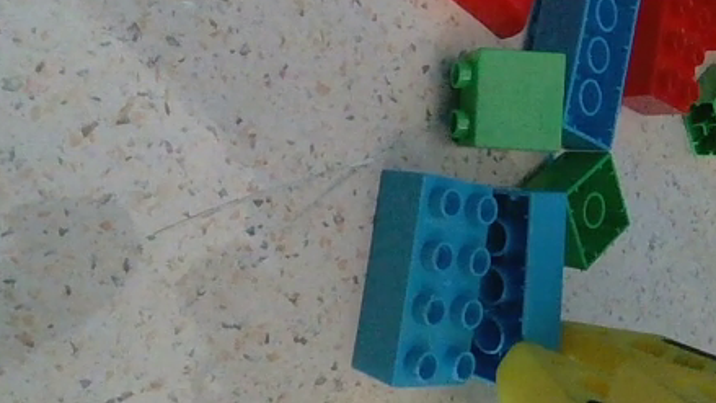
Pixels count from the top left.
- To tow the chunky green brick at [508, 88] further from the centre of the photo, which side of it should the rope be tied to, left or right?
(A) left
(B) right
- B
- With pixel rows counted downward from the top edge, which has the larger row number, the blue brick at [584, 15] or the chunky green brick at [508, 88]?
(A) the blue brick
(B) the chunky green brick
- B
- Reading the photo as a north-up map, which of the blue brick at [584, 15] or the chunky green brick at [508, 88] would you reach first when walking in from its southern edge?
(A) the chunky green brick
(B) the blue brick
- A
